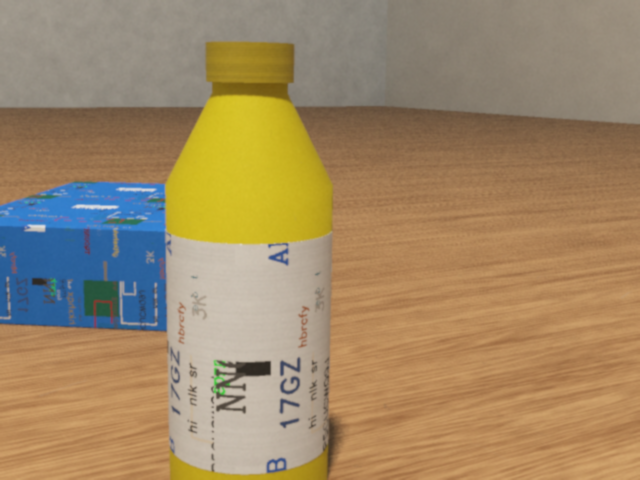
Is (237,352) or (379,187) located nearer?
(237,352)

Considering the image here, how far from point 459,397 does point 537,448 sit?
0.06 metres

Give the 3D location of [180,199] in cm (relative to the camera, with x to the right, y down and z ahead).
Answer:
(-4.6, -1.3, 28.2)

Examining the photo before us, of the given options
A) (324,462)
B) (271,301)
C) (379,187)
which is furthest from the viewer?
(379,187)

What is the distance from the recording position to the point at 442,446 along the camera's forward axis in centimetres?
35.1

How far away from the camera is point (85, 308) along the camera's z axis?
19.68 inches

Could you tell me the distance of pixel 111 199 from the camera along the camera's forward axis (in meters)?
0.60

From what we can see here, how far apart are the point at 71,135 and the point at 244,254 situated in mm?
1792

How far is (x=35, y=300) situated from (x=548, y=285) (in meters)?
0.35

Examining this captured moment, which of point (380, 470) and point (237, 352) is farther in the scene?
point (380, 470)

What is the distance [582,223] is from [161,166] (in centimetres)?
70.6

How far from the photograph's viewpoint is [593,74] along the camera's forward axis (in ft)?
10.06

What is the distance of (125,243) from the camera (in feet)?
1.61

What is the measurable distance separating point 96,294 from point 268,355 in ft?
0.79

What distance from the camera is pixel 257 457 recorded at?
29.0 cm

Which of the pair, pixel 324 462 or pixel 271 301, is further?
pixel 324 462

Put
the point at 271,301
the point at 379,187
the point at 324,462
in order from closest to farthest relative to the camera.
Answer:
the point at 271,301 < the point at 324,462 < the point at 379,187

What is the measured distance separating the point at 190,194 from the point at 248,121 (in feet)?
0.10

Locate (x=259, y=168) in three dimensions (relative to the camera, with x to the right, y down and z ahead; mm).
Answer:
(-19, -23, 276)

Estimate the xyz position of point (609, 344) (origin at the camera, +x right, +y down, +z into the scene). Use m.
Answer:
(0.164, 0.059, 0.489)

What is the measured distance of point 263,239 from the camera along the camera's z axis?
27.6 cm

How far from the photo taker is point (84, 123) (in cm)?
241.4

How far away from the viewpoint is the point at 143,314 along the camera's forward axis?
0.50 metres
